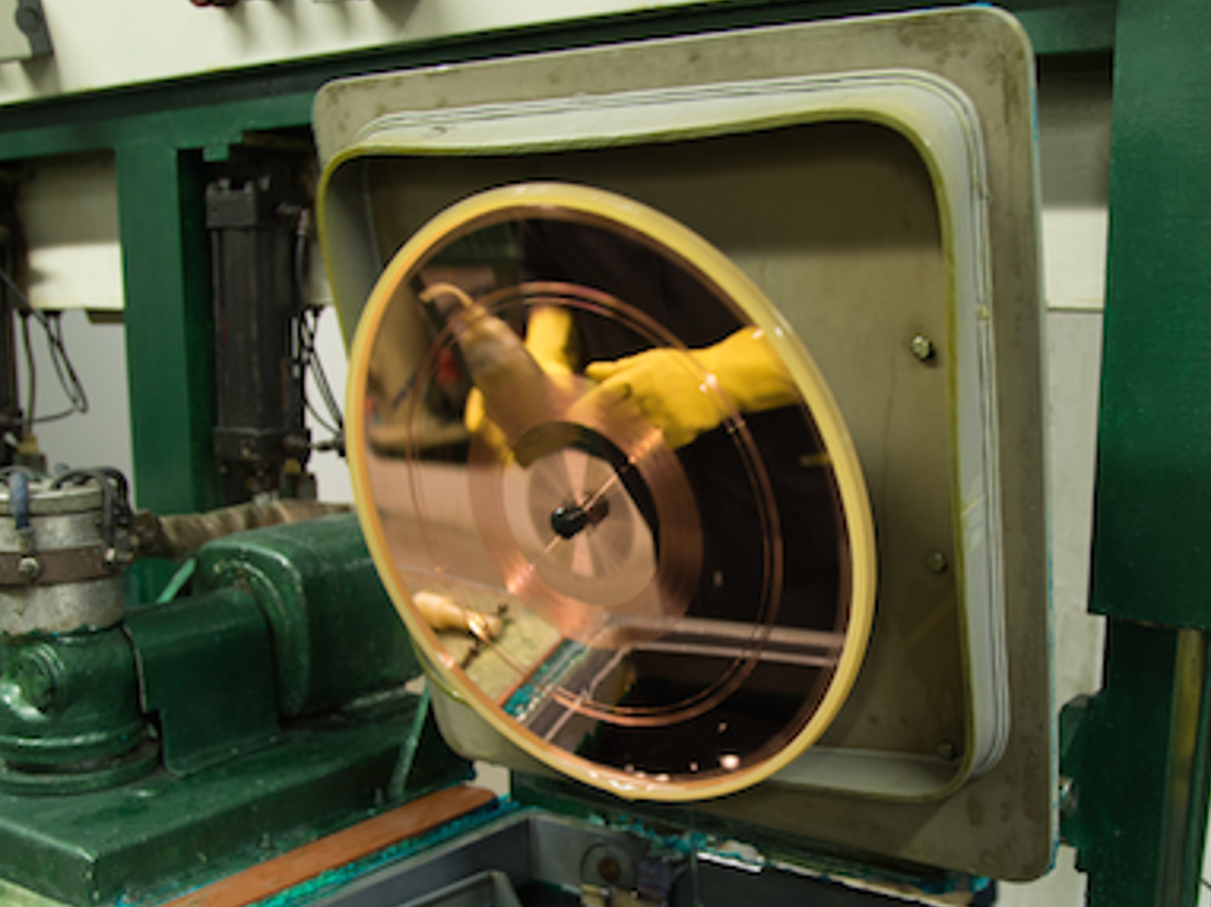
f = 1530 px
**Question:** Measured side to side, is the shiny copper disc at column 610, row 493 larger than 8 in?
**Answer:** Yep

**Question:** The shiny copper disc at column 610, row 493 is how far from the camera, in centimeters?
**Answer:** Close to 79.7 cm.

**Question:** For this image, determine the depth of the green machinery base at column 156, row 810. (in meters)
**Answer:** About 1.080 m from the camera.

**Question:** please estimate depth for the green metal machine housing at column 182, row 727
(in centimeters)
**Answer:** Estimated at 114.0 cm.

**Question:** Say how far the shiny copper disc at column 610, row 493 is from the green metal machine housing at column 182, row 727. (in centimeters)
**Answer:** ~51.1 cm

